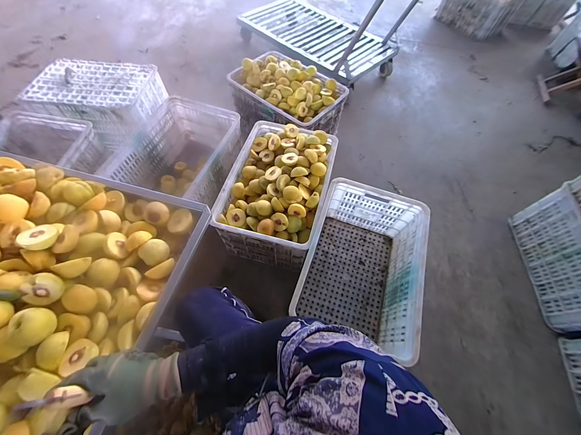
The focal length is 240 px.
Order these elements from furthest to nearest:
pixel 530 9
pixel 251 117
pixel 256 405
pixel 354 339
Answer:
1. pixel 530 9
2. pixel 251 117
3. pixel 256 405
4. pixel 354 339

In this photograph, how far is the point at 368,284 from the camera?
3.171 feet

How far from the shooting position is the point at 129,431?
0.716 meters

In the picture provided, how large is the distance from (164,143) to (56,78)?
527 mm

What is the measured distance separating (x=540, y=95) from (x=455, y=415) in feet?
6.058

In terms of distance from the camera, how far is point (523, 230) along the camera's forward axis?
1.014 m

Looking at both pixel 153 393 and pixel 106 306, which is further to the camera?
pixel 106 306

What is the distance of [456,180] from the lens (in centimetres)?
123.2

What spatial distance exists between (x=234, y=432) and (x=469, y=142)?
1.610 m

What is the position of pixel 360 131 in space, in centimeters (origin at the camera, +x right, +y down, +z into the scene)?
(40.1, -49.6, 139.8)

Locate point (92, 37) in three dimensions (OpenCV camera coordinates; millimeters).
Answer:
(-1394, -1266, 1714)

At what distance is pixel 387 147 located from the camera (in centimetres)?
134.7

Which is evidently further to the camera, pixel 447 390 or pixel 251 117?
pixel 251 117

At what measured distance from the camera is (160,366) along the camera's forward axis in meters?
0.351

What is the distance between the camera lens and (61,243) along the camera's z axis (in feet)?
1.671

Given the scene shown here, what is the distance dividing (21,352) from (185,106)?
3.253ft

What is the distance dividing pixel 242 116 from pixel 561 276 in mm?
1448

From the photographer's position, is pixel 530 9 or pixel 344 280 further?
pixel 530 9

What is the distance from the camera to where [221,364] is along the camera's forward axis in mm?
354

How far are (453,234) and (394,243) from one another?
280 mm

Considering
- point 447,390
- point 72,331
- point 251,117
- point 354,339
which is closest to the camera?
point 354,339

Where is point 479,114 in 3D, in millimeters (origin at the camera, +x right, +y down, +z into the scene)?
(1117, -608, 1443)

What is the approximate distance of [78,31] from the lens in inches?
67.76
